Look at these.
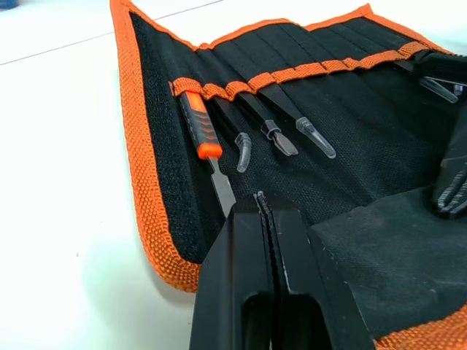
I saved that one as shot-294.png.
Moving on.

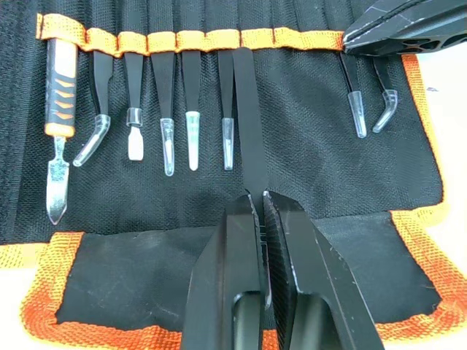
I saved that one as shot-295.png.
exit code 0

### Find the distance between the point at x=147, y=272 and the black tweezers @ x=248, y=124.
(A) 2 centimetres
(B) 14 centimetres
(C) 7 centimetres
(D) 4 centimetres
C

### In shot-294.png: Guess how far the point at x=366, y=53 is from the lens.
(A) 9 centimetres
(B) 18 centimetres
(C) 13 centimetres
B

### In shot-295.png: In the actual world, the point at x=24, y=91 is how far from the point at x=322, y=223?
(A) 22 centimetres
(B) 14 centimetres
B

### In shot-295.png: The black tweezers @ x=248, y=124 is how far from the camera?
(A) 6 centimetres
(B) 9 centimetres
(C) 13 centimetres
C

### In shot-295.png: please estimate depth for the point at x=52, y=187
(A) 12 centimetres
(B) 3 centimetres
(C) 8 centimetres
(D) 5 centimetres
A

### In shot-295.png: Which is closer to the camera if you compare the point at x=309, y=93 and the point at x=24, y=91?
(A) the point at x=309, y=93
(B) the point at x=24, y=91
B

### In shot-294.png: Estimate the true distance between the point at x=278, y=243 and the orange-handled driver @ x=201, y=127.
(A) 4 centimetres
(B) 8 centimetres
B

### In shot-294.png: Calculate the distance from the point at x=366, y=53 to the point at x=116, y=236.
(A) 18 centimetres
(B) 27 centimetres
A

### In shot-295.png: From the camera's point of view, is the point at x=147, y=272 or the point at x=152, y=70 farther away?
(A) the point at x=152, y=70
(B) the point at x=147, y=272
A

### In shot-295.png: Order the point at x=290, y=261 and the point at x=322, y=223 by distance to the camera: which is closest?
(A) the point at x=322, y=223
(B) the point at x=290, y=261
B

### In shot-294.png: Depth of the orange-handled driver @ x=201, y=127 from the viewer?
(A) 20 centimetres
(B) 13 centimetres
B

